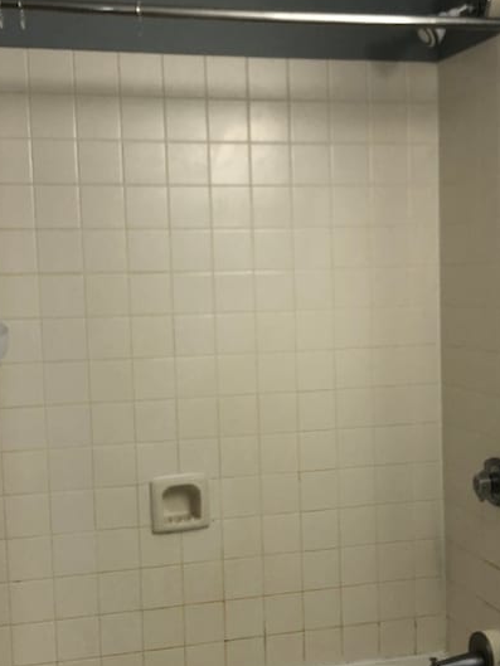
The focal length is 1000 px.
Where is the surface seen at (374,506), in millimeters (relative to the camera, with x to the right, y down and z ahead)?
(333, 464, 2623)

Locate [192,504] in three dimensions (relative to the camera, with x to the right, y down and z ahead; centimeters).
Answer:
(-15, 44, 253)

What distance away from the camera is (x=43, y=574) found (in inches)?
95.9

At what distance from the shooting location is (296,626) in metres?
2.59

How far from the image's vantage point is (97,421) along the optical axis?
246 cm

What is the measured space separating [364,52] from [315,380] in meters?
0.85

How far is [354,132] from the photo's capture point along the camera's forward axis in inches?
102

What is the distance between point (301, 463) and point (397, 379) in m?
0.34

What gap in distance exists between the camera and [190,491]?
8.30ft

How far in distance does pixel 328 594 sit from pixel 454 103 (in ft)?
4.31

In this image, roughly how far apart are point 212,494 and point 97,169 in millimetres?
849

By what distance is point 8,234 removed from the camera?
2391 mm

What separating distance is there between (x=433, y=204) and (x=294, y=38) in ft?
1.82

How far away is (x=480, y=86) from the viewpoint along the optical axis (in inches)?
93.8

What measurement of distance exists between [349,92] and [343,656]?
4.86 ft

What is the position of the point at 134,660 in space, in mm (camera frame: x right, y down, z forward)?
(-293, 828, 2493)

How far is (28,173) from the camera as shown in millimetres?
2393

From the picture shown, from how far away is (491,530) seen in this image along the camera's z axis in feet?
7.80
